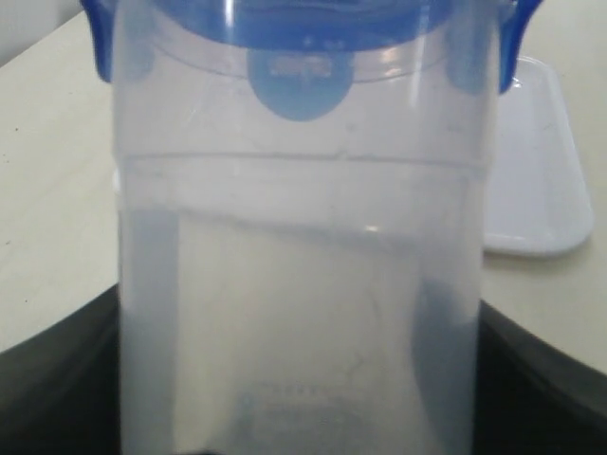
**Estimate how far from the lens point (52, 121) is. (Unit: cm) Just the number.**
35.9

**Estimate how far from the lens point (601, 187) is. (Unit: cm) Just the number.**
24.9

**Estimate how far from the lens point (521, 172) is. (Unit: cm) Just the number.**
26.2

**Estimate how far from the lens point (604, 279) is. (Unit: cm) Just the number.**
20.8

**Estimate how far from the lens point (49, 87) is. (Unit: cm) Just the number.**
40.3

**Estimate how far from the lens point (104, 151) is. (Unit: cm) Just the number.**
32.3

